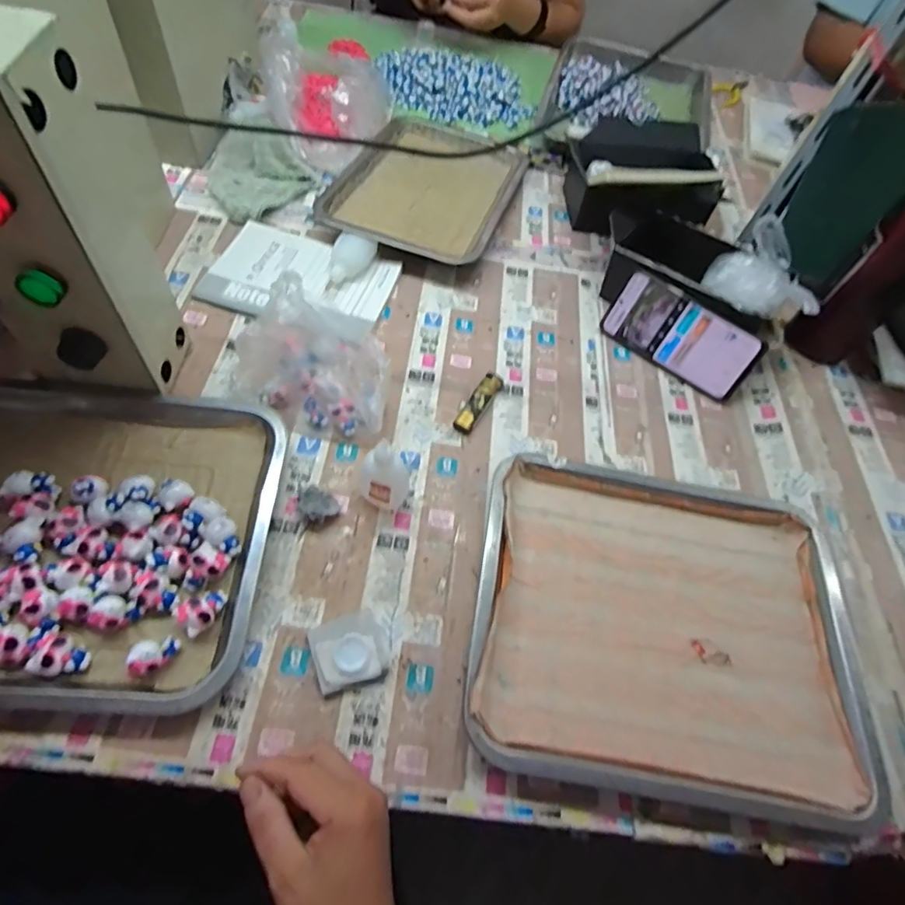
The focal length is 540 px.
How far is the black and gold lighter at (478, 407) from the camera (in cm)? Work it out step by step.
Edge pixels: (498, 375), (458, 432)
Physical size: about 7.2 cm
Size in pixels = sqrt((498 - 458)^2 + (432 - 375)^2) = 70 px
Distance from the camera = focal length * physical size / size in pixels = 540 * 7.2 / 70 = 55.5 cm
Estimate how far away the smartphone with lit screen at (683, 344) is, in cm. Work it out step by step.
Edge pixels: (614, 299), (746, 378)
Physical size: about 17.2 cm
Size in pixels = sqrt((746 - 614)^2 + (378 - 299)^2) = 154 px
Distance from the camera = focal length * physical size / size in pixels = 540 * 17.2 / 154 = 60.3 cm
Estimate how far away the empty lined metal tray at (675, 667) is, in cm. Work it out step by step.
Edge pixels: (462, 710), (889, 790)
Physical size: about 36.4 cm
Size in pixels = sqrt((889 - 462)^2 + (790 - 710)^2) = 434 px
Distance from the camera = focal length * physical size / size in pixels = 540 * 36.4 / 434 = 45.3 cm
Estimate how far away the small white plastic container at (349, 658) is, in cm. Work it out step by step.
Edge pixels: (313, 663), (389, 637)
Physical size: about 6.2 cm
Size in pixels = sqrt((389 - 313)^2 + (663 - 637)^2) = 80 px
Distance from the camera = focal length * physical size / size in pixels = 540 * 6.2 / 80 = 41.9 cm
